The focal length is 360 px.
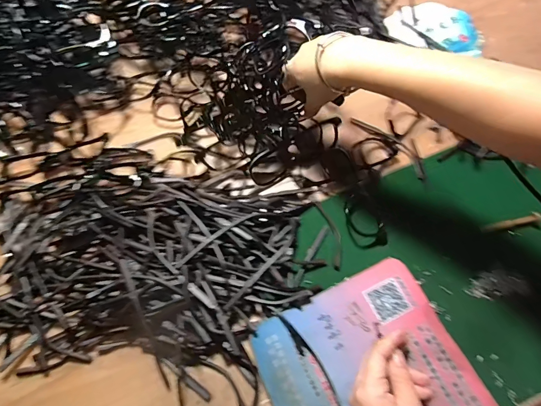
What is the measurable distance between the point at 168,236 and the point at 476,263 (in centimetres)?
36.2

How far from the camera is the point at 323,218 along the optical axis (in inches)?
17.33

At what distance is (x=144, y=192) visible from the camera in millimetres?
440

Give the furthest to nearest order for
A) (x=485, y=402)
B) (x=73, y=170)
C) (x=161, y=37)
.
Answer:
(x=161, y=37), (x=73, y=170), (x=485, y=402)

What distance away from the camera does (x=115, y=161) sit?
0.46 m

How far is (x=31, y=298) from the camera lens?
40.0cm

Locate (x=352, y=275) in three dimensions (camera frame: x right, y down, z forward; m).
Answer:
(0.096, 0.084, 0.412)

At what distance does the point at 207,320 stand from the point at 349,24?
49.2 centimetres

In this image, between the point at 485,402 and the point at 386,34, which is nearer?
the point at 485,402

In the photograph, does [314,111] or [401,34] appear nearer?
[314,111]

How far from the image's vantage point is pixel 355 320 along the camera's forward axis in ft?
1.28

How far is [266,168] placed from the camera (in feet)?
1.58

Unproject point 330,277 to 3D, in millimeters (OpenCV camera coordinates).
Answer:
(69, 85, 413)

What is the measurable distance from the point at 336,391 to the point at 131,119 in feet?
1.44

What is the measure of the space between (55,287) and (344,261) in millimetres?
318

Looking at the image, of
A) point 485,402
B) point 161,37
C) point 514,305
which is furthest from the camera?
point 161,37

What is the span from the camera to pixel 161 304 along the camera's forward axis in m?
0.40

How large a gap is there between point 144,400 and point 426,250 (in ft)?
1.14

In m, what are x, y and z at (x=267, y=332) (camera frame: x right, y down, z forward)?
(-0.002, 0.134, 0.376)

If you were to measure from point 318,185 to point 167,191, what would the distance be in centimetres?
18.8

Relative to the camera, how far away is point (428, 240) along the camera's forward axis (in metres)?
0.43

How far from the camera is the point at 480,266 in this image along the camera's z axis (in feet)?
1.35

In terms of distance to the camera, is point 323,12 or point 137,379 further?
point 323,12
